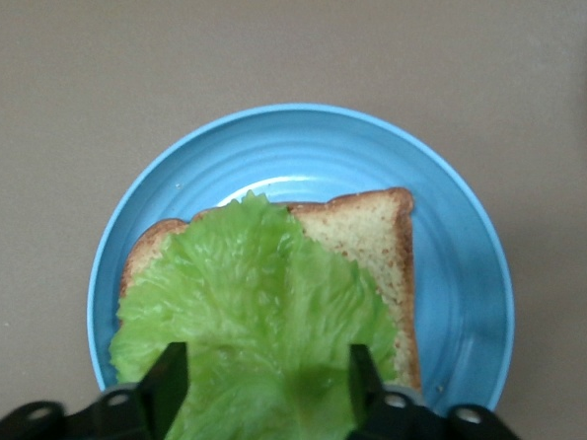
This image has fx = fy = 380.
Could you estimate how far the frilly green lettuce leaf @ [255, 300] is from the camera in centimetres? Say it as you would aloud.
Answer: seventeen centimetres
need distance the blue plate @ [304, 142] to the frilly green lettuce leaf @ [255, 300]
Report lengths in centimetres. Say it as you would aloud.
Answer: eight centimetres
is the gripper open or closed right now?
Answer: open
How far off is the spot at [0, 6] from the spot at [545, 315] in centimetres? Say it as you would aloud.
Answer: thirty-five centimetres
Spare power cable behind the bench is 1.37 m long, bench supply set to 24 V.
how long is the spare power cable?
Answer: The spare power cable is 1.37 m long.
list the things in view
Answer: plate, bread, lettuce, gripper fingers, tabletop
Please compute the straight-line distance between the spot at [577, 414] and the spot at [295, 244]. Report lengths in centimetres. Say it as you would aloud.
Answer: seventeen centimetres
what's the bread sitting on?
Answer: a blue plate
